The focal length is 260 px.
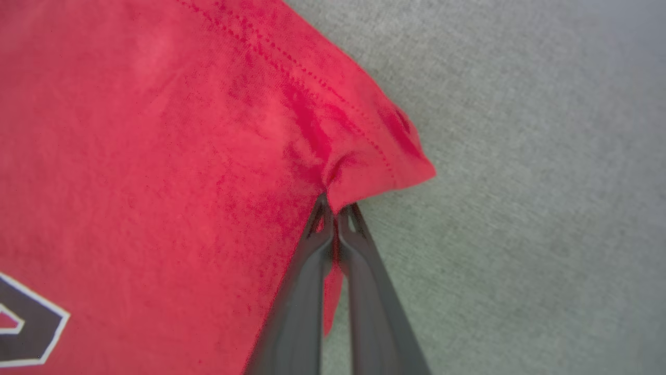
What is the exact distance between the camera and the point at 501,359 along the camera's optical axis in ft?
0.405

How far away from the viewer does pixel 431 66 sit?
10.3cm

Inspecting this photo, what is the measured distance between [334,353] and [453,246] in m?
0.072

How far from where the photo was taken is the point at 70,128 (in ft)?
0.326

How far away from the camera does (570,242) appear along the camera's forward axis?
0.386 feet

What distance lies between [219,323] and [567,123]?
180 mm

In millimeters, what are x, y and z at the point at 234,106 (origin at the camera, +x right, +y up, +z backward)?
(-39, 31, -101)

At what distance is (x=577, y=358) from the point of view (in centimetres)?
12.9

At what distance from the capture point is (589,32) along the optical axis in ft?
0.358

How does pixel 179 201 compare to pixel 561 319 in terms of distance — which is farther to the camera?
pixel 561 319

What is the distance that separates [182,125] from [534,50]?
0.504ft

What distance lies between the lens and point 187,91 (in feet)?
0.330

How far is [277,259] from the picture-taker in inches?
4.21

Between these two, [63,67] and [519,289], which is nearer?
[63,67]

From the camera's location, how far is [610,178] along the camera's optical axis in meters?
0.116

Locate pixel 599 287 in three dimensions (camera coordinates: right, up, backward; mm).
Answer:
(139, -54, -123)

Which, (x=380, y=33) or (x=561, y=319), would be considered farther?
(x=561, y=319)

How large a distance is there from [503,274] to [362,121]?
0.097 metres

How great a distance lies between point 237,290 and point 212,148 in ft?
0.200

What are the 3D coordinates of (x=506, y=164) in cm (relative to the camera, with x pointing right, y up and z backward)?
(7.7, 0.9, -11.0)

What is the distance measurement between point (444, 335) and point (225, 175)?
0.124 m
